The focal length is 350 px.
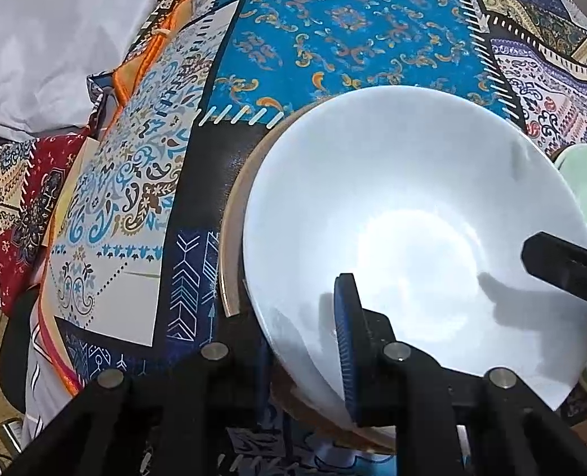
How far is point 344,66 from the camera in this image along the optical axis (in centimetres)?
20.9

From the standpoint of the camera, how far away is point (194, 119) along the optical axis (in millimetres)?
184

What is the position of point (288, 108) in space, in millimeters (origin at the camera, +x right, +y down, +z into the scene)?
(-3, -74, 189)

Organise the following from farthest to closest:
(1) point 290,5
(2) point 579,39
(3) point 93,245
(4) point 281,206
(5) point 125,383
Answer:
(2) point 579,39, (1) point 290,5, (3) point 93,245, (4) point 281,206, (5) point 125,383

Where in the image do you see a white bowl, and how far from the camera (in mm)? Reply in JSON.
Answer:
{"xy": [409, 229], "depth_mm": 150}

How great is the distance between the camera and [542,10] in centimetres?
26.0

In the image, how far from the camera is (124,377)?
0.228 feet

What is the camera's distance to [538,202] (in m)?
0.128

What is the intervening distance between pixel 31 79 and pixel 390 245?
1.709 ft

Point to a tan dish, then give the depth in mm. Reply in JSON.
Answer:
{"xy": [233, 229], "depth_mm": 110}

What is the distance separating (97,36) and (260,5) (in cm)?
30.6

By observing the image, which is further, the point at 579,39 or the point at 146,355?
the point at 579,39

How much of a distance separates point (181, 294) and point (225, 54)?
15.1 cm

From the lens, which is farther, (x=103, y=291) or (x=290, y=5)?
(x=290, y=5)

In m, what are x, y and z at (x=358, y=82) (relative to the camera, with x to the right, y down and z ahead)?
(0.042, -0.101, 0.206)

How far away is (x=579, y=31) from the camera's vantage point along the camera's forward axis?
0.867 feet

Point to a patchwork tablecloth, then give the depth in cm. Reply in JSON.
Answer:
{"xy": [353, 27], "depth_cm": 22.7}

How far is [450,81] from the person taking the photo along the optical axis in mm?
220

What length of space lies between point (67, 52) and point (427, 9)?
46.1 cm

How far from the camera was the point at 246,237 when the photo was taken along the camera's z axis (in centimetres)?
9.3
